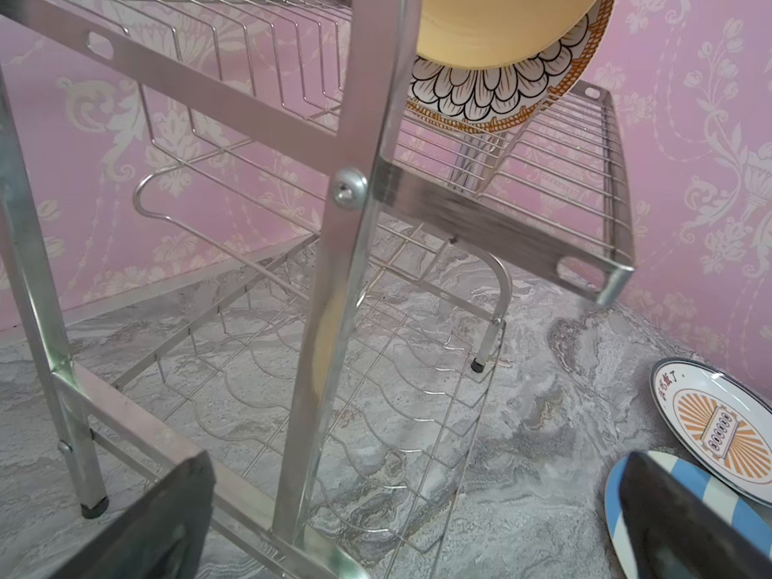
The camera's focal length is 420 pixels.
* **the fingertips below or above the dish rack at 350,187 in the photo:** below
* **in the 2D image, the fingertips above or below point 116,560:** above
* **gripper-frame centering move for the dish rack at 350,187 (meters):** left by 0.016, then up by 0.051
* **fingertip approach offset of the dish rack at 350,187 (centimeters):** 3.6
